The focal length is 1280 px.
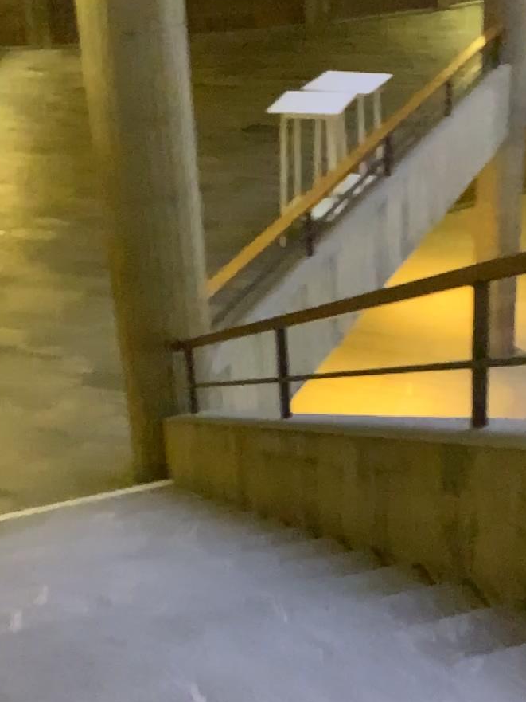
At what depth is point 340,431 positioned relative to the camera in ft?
13.7

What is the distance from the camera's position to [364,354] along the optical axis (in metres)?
4.15

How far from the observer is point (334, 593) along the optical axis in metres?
3.54

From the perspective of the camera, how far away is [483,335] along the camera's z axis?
326cm

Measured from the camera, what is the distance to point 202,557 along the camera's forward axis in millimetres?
4466
